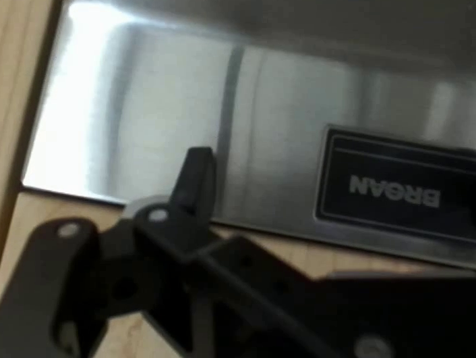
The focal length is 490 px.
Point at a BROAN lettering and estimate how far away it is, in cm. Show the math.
Pixel: (399, 191)
Edge pixels: (350, 183), (439, 199)
Apparent size = √((439 - 350)² + (199 - 183)²) = 90 px
Actual size ≈ 2.9 cm
Depth = focal length · actual size / apparent size = 490 · 2.9 / 90 = 15.8 cm
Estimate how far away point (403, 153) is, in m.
0.162
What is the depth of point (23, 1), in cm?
17.3
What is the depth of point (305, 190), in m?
0.160
